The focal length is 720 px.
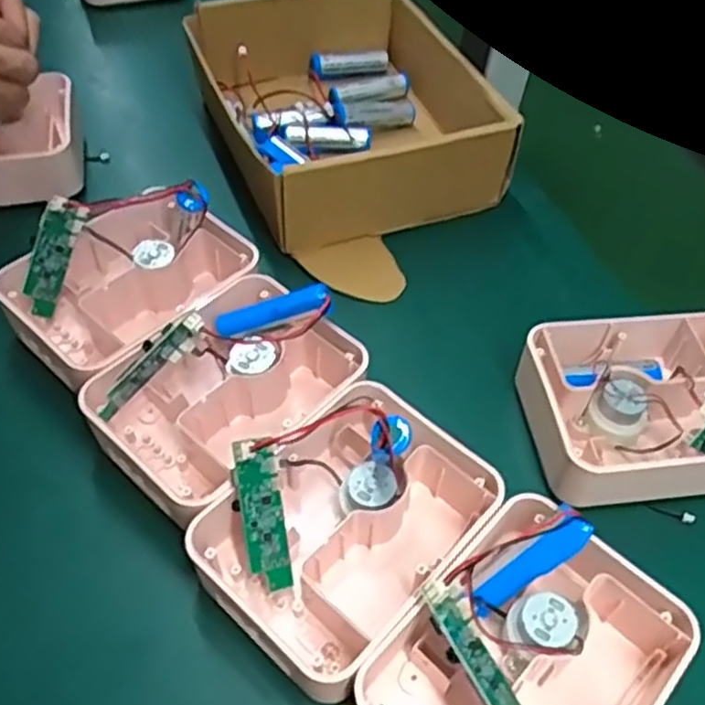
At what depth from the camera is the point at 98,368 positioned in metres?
0.383

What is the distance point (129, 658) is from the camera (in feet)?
1.109

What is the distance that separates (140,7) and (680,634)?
2.333 feet

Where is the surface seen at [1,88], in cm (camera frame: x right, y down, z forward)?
(-21.3, -16.1, 44.7)

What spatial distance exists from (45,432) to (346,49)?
15.95 inches

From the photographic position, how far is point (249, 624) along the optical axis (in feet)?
1.079

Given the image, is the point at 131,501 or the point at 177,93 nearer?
the point at 131,501

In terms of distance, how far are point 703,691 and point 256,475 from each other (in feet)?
0.754

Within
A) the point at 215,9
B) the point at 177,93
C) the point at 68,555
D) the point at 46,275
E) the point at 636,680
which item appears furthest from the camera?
the point at 177,93

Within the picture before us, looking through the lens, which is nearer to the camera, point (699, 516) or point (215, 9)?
point (699, 516)

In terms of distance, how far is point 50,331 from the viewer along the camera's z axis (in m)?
0.431

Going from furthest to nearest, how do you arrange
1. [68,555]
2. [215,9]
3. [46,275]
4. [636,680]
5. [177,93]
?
1. [177,93]
2. [215,9]
3. [46,275]
4. [68,555]
5. [636,680]

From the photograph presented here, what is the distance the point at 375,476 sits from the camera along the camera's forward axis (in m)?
0.349

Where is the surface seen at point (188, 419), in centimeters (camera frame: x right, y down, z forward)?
(-8.3, 3.4, 36.9)

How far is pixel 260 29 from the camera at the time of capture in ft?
1.904

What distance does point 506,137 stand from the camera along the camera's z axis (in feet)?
1.580

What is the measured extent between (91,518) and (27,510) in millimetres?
33

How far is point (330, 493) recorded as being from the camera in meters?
0.389

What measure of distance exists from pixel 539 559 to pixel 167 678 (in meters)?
0.177

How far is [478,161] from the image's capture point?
48.9cm

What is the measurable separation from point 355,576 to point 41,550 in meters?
0.154

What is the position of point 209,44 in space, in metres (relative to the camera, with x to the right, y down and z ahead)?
(-0.111, -0.240, 0.566)

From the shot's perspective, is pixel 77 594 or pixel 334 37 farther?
pixel 334 37
